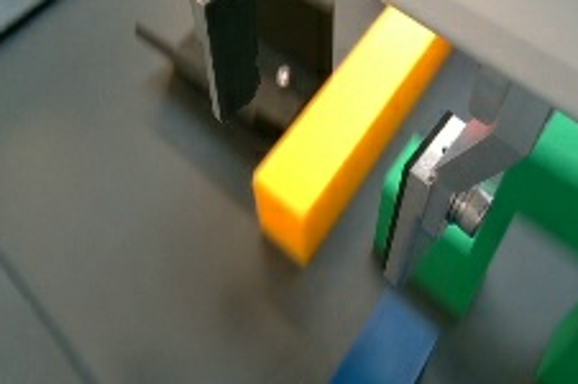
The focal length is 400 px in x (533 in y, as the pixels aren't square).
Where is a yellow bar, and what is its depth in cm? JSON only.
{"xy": [308, 183], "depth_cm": 22.1}
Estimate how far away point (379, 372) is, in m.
0.182
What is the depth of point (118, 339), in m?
0.231
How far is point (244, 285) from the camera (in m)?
0.240
